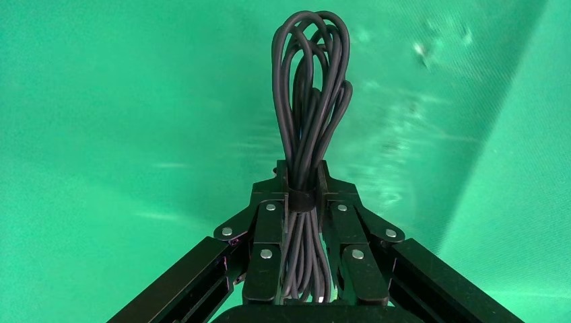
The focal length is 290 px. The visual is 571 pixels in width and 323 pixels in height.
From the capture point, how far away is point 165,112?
20.5 cm

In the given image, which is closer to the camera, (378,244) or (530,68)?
(378,244)

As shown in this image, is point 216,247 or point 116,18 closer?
point 216,247

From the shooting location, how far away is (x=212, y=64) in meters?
0.193

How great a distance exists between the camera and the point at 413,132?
0.619 feet

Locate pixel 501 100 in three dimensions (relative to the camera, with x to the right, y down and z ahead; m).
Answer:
(0.132, -0.039, 0.178)

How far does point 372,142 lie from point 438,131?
0.138 ft

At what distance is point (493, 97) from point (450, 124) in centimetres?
2.9

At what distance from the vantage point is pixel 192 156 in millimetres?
210

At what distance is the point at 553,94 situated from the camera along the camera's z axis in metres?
0.174

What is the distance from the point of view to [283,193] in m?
0.134

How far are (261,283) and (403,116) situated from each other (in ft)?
0.483

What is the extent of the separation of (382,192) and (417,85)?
72mm

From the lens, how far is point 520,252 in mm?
198

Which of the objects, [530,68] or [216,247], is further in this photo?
[530,68]

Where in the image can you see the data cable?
(310, 88)

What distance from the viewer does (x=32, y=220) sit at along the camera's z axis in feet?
0.783

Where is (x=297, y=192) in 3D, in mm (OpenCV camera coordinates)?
(6, 14, 151)
